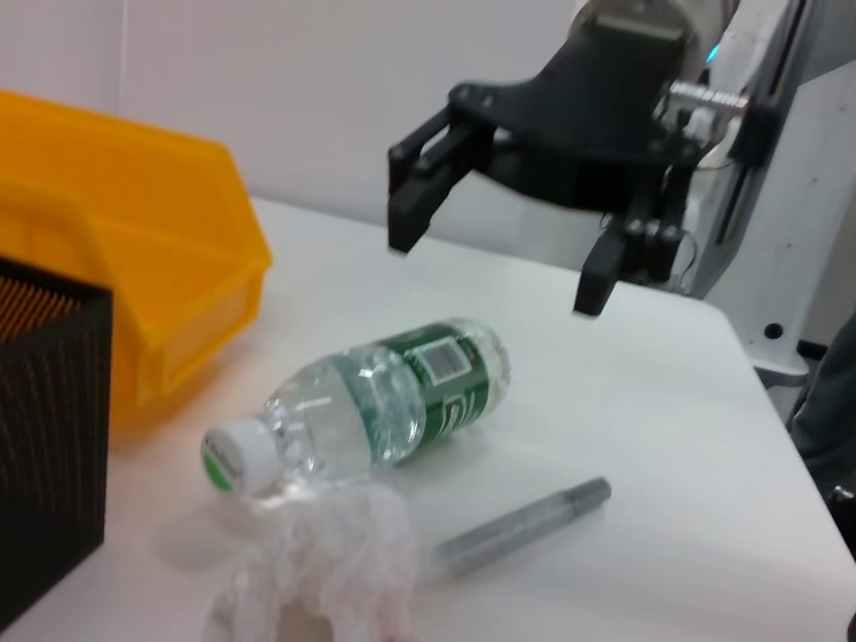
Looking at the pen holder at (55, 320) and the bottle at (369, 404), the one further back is the bottle.
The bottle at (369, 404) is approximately 5.5 cm in width.
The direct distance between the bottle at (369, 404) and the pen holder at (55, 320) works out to 14.8 cm.
